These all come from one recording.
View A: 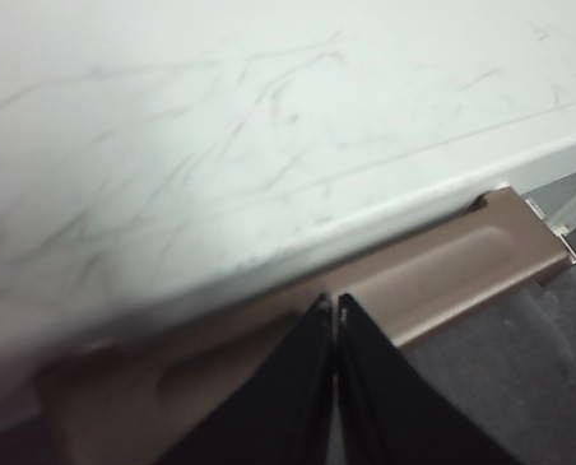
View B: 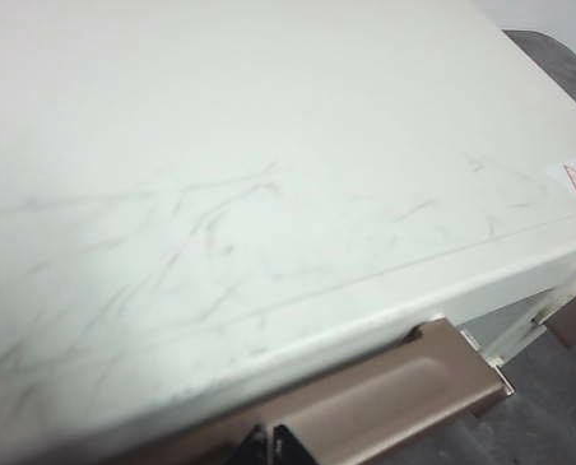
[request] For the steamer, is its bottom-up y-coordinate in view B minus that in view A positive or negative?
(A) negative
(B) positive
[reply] A
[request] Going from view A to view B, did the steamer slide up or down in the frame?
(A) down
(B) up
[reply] A
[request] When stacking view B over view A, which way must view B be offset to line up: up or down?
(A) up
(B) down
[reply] A
